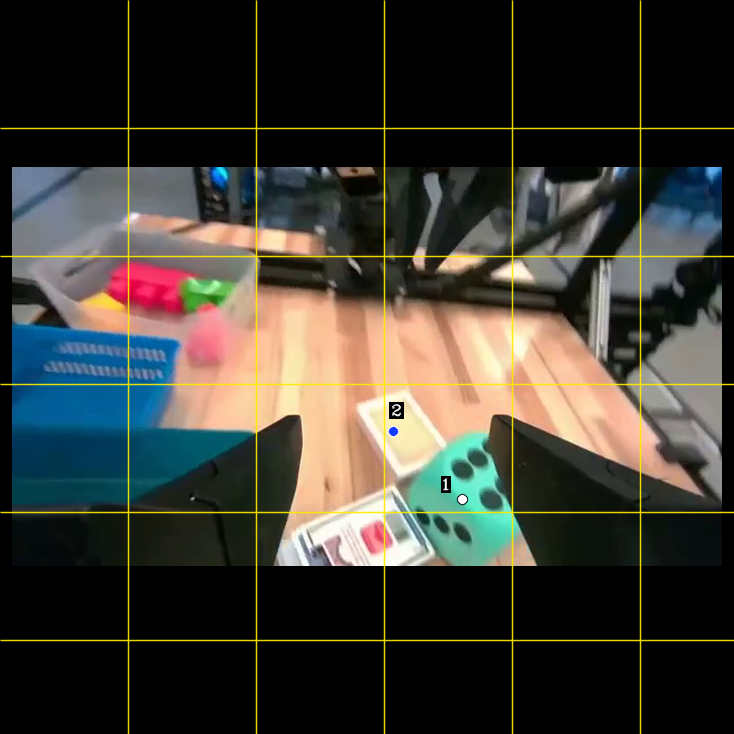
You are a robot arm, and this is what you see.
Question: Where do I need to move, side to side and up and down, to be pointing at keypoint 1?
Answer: Adjust 57 mm to the right and 119 mm down.

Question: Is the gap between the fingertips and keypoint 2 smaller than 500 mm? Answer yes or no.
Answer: Yes.

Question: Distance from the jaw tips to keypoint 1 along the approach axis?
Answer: 113 mm or so.

